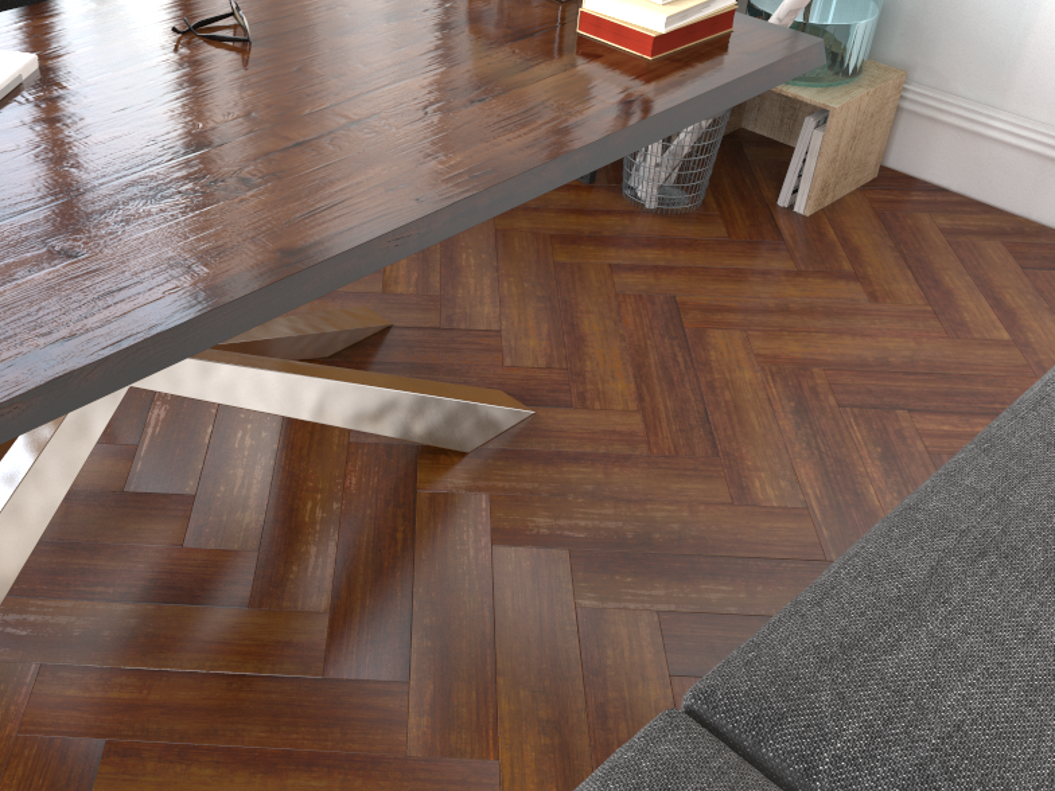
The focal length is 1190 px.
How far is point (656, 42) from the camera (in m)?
1.965
